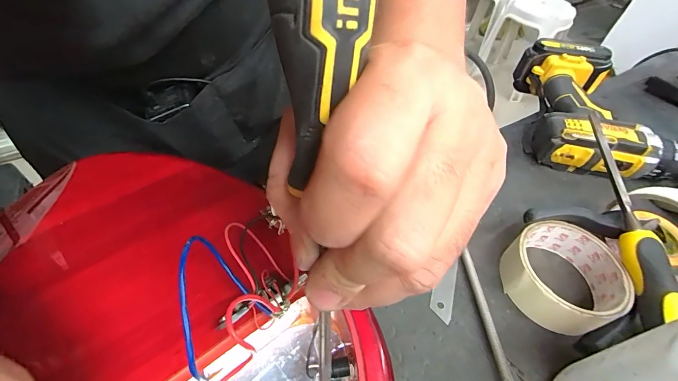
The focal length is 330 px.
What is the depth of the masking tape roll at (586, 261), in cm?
27.9
